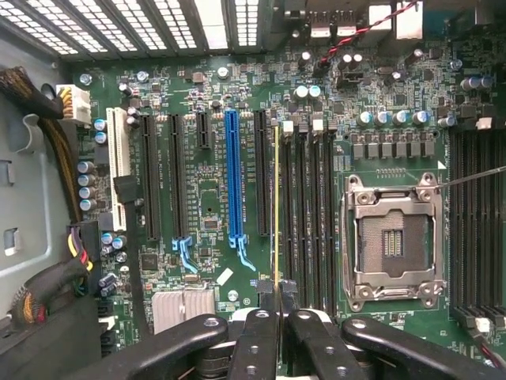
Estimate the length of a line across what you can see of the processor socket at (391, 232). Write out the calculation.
Physical span: about 8.4 cm
Edge pixels: (390, 187), (394, 298)
Span in pixels = sqrt((394 - 390)^2 + (298 - 187)^2) = 111 px
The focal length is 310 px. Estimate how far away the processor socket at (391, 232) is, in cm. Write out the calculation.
Distance = focal length * physical span / span in pixels = 310 * 8.4 / 111 = 23.5 cm
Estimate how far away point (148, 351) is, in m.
0.084
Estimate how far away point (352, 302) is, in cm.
23.4
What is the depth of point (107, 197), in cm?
23.1
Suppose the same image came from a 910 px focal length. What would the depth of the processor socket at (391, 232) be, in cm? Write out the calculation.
Distance = focal length * physical span / span in pixels = 910 * 8.4 / 111 = 68.9 cm
